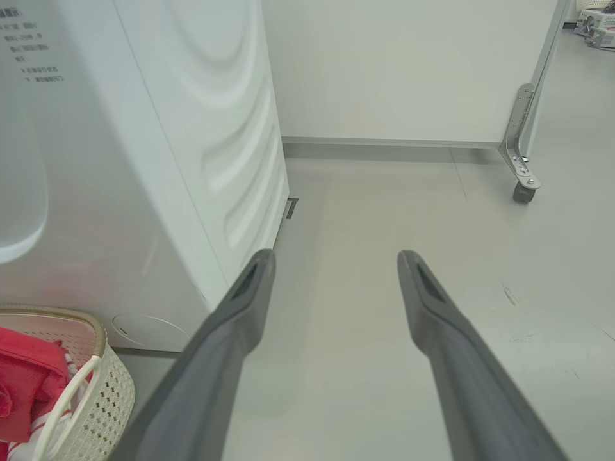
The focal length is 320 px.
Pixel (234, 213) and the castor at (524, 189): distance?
666 mm

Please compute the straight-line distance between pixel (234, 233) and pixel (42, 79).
268 mm

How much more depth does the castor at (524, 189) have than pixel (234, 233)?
259 mm

